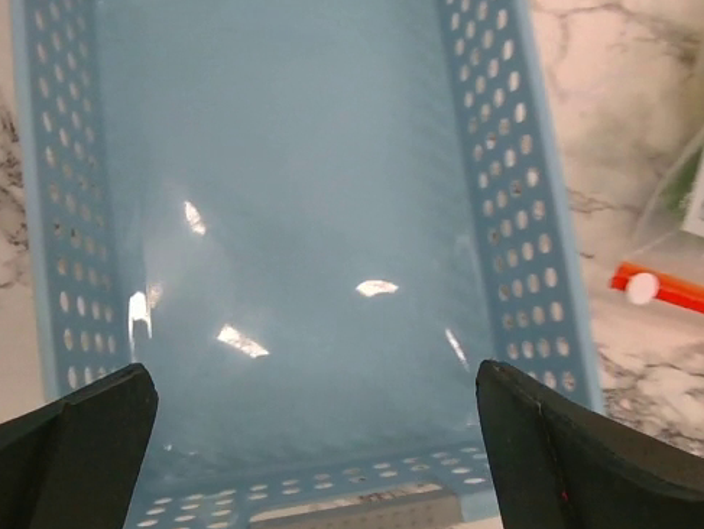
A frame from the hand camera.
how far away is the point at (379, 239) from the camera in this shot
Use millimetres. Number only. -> 309
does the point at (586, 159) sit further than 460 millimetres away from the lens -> No.
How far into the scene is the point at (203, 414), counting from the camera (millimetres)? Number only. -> 278
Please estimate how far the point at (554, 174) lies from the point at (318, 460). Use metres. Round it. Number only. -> 0.17
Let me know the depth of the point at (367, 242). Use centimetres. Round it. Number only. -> 31
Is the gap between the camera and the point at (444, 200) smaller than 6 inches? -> No.
